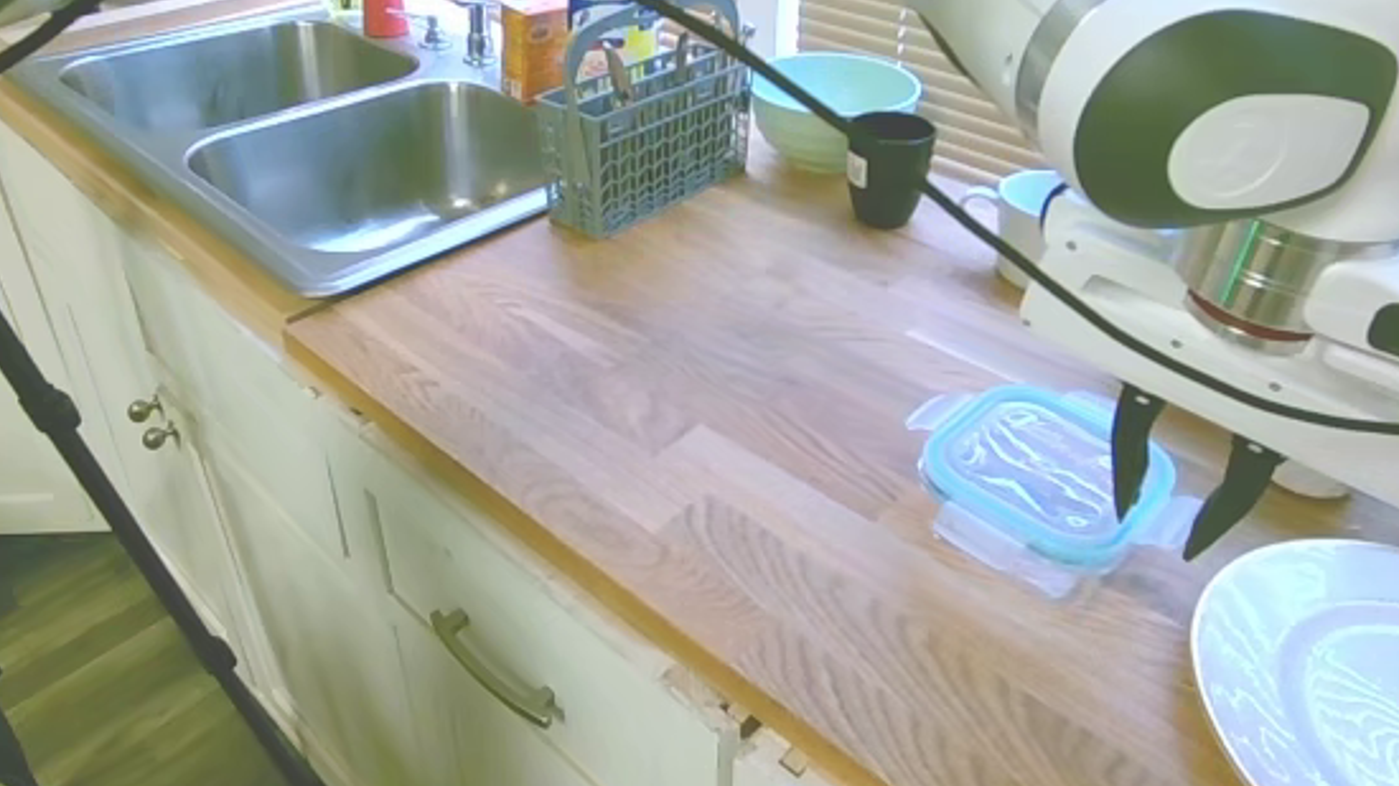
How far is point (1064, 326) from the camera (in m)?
0.509
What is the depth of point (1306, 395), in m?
0.438
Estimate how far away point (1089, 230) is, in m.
0.478
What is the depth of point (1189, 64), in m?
0.319
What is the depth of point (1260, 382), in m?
0.450
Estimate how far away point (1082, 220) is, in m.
0.484
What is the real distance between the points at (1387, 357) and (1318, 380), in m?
0.038
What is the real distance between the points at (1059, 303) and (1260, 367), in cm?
9.3
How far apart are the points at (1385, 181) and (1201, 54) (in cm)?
11.3
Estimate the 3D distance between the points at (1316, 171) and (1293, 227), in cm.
5.8
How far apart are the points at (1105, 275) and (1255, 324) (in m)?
0.073
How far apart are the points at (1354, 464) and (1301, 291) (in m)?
0.097
